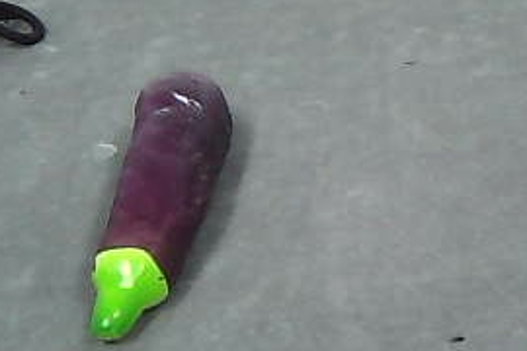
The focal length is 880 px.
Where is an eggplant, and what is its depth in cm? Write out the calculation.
Pixel: (182, 121)
Endpoints: (113, 197), (202, 220)
Size in the image = √((202 − 113)² + (220 − 197)²) = 92 px
Actual size ≈ 3.6 cm
Depth = focal length × actual size ÷ size in the image = 880 × 3.6 ÷ 92 = 34.4 cm
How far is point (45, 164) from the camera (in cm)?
43.2
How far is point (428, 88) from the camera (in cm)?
48.5
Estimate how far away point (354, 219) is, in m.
0.38
